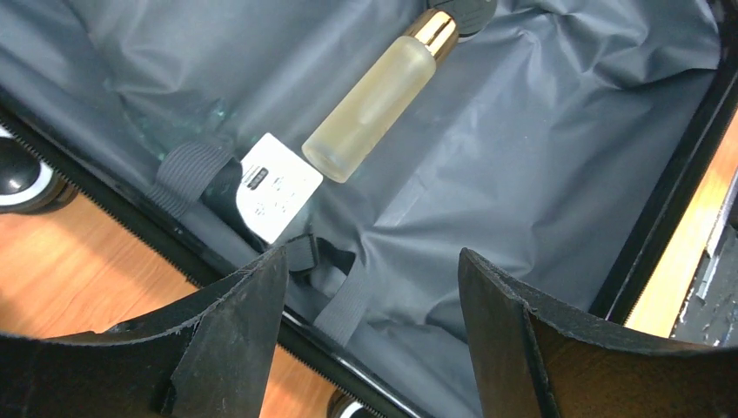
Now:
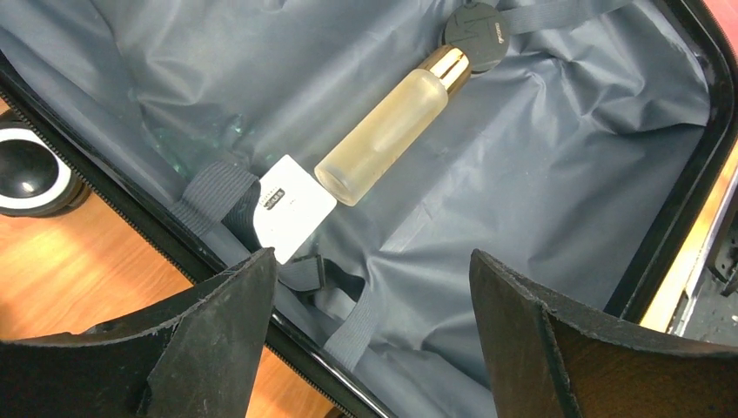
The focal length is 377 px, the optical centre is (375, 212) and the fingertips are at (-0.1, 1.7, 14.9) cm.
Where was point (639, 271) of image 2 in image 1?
[645, 228]
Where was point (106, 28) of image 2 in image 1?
[74, 18]
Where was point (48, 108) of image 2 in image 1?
[23, 108]
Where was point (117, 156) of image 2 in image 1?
[97, 150]
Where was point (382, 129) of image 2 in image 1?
[368, 101]
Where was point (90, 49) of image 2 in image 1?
[58, 39]
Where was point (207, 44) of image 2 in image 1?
[184, 29]
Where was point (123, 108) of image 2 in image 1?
[99, 99]
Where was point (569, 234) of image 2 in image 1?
[575, 195]
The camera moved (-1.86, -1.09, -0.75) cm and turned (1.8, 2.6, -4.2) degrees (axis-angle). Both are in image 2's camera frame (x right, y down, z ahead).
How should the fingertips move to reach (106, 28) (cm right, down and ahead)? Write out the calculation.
Same point in image 1: (74, 18)
Lens distortion: small
With the camera's turn undone = (74, 18) rotated by (-1.8, -2.6, 4.2) degrees = (66, 3)
Parallax in x = 66 - 106 = -40 px
Pixels from centre = 66 - 375 = -309 px
Depth = (focal length × move right - pixels from centre × move ahead) / parallax = (377 × (-1.86) - (-309) × (-0.75)) / (-40) = (-701.22 - 231.75) / (-40) = -932.97 / (-40) = 23.3 cm
Right of the camera ≈ -16.9 cm
Down from the camera ≈ -11.6 cm
From the fingertips = (right, down, depth) - fingertips = (-16.9, -11.6, 23.3) - (-0.1, 1.7, 14.9) = (-16.8, -13.3, 8.4) cm
Between the fingers? no
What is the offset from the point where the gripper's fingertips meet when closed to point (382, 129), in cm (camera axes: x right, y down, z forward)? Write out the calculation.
Same point in image 1: (368, 101)
Lens distortion: small
With the camera's turn undone = (368, 101) rotated by (-1.8, -2.6, 4.2) degrees = (359, 113)
Parallax in x = 359 - 382 = -23 px
Pixels from centre = 359 - 375 = -16 px
Depth = (focal length × move right - pixels from centre × move ahead) / parallax = (377 × (-1.86) - (-16) × (-0.75)) / (-23) = (-701.22 - 12) / (-23) = -713.22 / (-23) = 31.0 cm
Right of the camera = (x - centre x) × depth / focal length = (382 - 375) × 31.0 / 377 = 0.6 cm
Down from the camera = (y - centre y) × depth / focal length = (129 - 212) × 31.0 / 377 = -6.8 cm
From the fingertips = (right, down, depth) - fingertips = (0.6, -6.8, 31.0) - (-0.1, 1.7, 14.9) = (0.7, -8.5, 16.1) cm
Between the fingers? no
